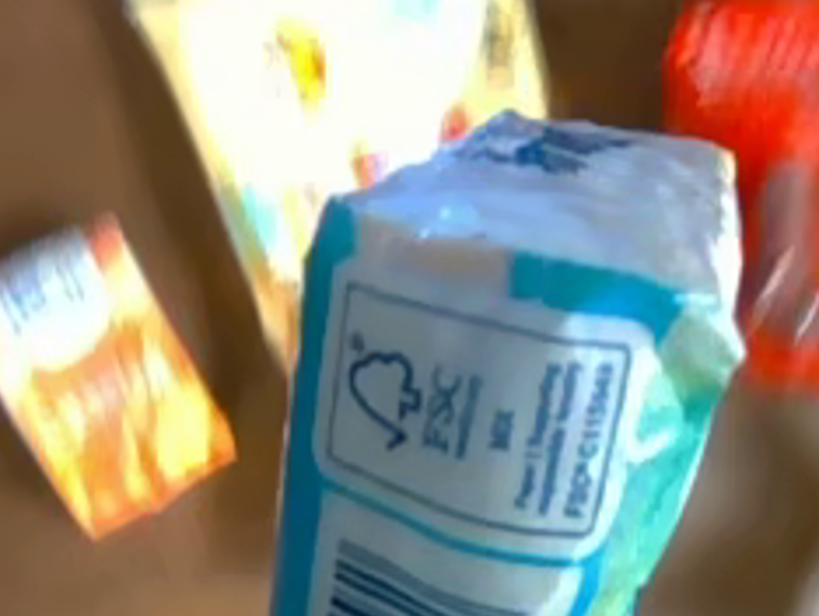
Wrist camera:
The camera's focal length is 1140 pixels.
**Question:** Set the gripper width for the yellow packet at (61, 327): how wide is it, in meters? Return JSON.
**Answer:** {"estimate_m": 0.051}

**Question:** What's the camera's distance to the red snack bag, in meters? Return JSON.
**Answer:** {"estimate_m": 0.392}

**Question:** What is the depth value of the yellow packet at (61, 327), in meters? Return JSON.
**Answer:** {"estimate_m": 0.329}

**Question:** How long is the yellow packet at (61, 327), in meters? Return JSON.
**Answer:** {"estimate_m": 0.084}

